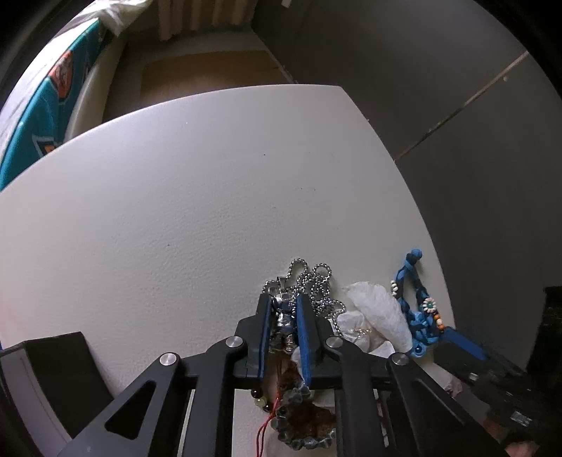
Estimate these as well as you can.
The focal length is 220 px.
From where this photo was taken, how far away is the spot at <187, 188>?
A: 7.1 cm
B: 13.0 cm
B
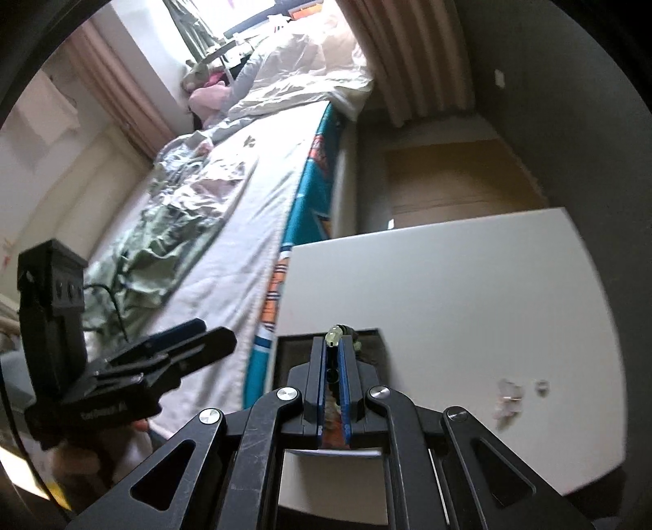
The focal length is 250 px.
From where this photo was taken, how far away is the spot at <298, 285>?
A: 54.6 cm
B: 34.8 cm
B
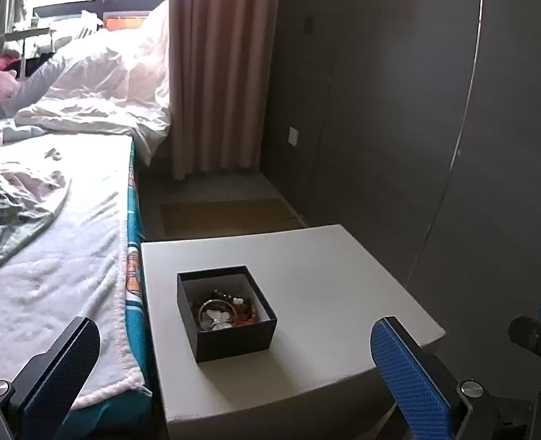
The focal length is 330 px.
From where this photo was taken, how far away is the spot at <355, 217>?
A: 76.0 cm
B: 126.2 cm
B
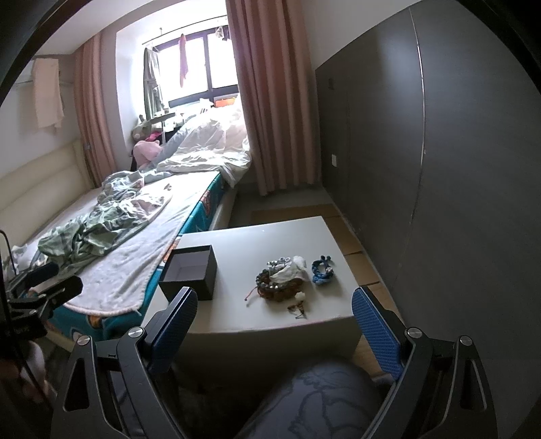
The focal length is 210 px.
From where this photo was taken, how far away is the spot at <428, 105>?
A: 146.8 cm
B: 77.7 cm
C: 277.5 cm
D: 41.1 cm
D
